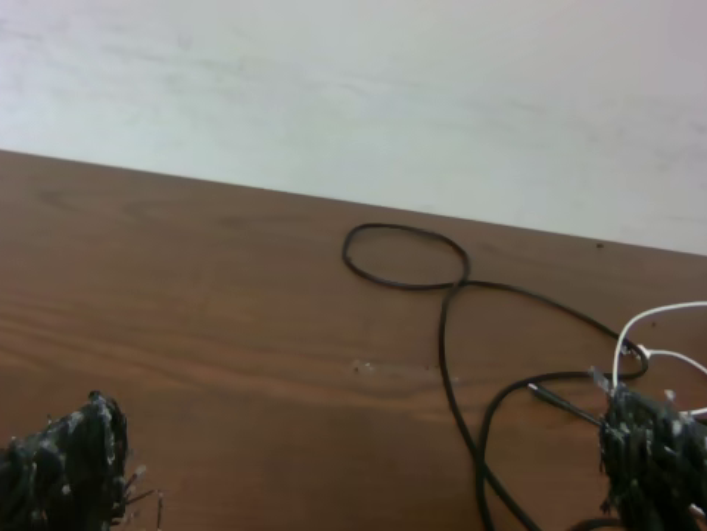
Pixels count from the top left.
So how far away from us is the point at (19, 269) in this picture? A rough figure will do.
Approximately 0.39 meters.
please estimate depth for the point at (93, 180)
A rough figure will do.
Approximately 0.56 meters.
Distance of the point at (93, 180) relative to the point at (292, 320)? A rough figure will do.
Approximately 0.34 meters.
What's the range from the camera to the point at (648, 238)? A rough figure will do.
Approximately 0.64 meters.
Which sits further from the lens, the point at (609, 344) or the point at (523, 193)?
The point at (523, 193).
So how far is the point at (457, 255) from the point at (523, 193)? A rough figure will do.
Approximately 0.15 meters.
